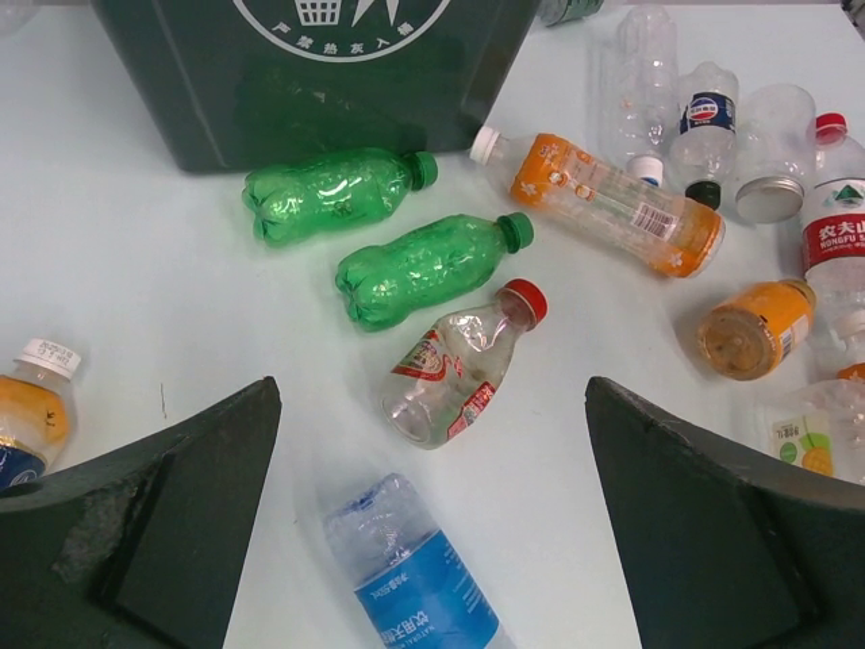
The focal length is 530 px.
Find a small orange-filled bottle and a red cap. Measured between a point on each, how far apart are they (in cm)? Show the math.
Small orange-filled bottle: pixel (550, 176), depth ≈ 42.9 cm
Red cap: pixel (523, 290), depth ≈ 40.6 cm
Offset in the image plane ≈ 9.8 cm
Depth offset = 42.9 - 40.6 = 2.3 cm
Total distance = √(offset in the image plane² + depth offset²) = √(9.8² + 2.3²) = 10.1 cm
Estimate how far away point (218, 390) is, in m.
0.373
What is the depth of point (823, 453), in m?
0.369
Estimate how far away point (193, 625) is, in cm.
9.9
